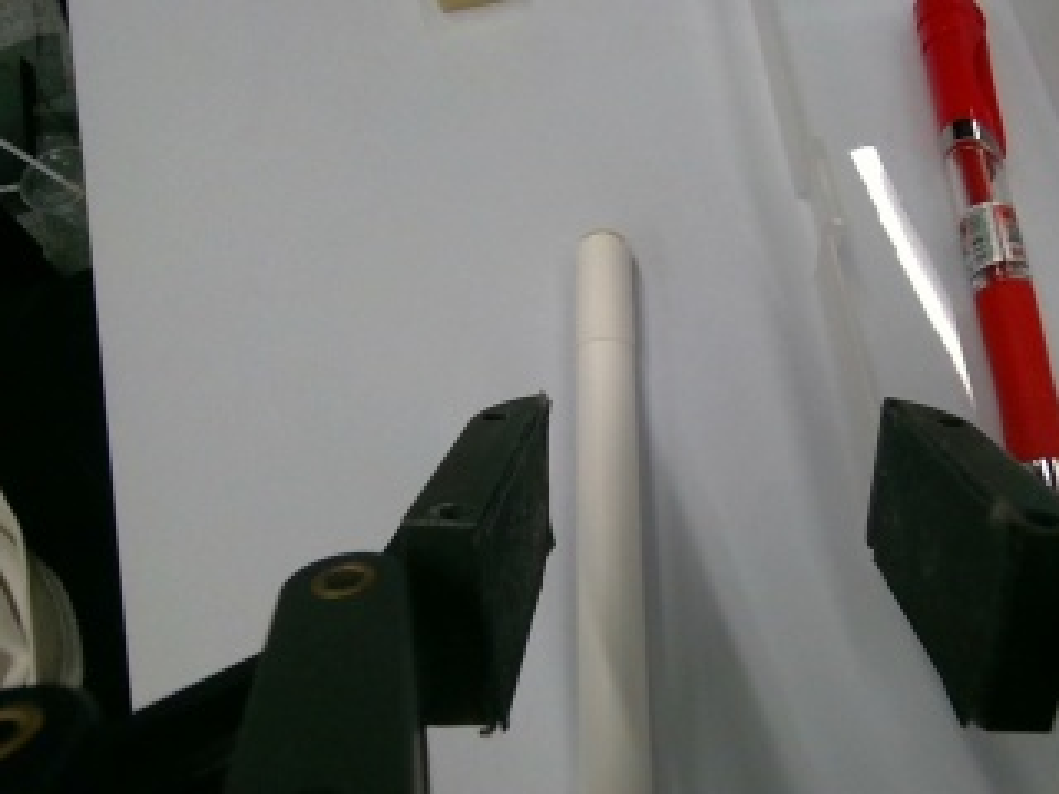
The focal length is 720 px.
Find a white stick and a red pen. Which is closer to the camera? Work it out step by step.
White stick: at (613, 719), depth ≈ 13.0 cm
Red pen: at (974, 157), depth ≈ 16.2 cm
Compare the depths: 13.0 < 16.2
Closer: white stick
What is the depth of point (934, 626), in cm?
8.2
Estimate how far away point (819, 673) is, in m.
0.137
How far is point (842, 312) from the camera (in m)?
0.163
